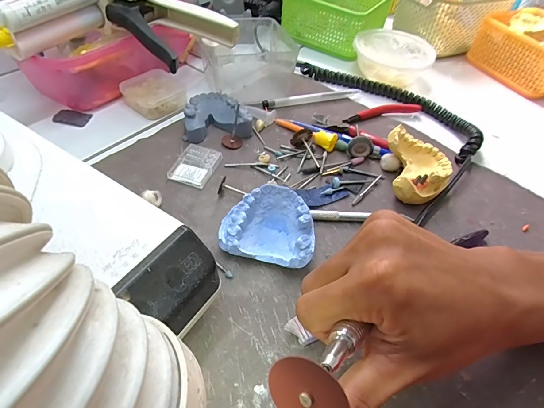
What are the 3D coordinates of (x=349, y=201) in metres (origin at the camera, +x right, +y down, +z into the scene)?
(0.070, -0.003, 0.310)

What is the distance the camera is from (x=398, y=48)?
0.447 meters

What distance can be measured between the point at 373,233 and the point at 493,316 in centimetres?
7.2

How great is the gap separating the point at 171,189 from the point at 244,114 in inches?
4.25

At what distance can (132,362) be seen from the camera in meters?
0.082

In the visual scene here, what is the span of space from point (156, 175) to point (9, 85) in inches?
8.63

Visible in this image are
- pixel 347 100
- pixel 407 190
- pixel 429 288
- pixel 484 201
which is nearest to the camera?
pixel 429 288

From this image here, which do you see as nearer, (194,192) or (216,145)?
(194,192)

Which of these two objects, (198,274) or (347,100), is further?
(347,100)

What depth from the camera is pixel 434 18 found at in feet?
1.543

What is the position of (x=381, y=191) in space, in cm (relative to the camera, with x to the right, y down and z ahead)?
(10.4, -1.1, 32.3)

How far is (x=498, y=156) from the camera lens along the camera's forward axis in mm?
577

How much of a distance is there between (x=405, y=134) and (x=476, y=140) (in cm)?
9.7

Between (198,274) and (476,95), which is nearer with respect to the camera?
(198,274)

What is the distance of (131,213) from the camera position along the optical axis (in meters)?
0.203

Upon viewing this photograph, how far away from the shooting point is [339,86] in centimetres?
44.4

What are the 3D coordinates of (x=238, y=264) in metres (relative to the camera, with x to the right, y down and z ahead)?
(-0.025, 0.046, 0.260)

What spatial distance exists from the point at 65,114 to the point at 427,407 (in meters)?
0.406

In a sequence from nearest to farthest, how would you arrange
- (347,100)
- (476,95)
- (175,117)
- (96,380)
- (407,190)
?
(96,380) < (407,190) < (175,117) < (347,100) < (476,95)

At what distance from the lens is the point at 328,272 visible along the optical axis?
179mm

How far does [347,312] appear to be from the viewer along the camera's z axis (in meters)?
0.155

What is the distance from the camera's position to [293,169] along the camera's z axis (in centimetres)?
33.1
